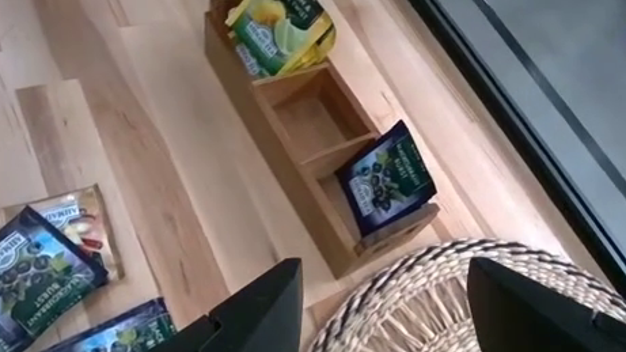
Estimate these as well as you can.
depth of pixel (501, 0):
206.1 centimetres
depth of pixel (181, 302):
30.7 centimetres
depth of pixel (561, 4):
216.0 centimetres
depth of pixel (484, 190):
40.9 centimetres
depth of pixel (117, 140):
35.9 centimetres
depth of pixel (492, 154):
43.4 centimetres
